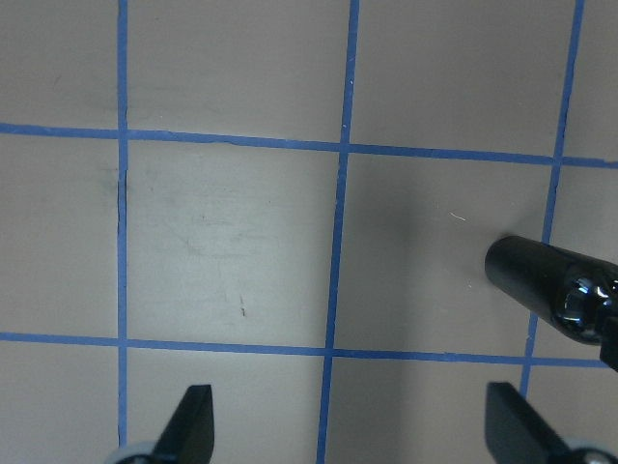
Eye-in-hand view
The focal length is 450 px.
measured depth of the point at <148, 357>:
524 mm.
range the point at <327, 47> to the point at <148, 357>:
405 mm.
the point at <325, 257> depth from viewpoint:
512 mm.
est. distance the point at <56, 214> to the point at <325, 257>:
304 mm.
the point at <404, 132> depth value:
493 mm.
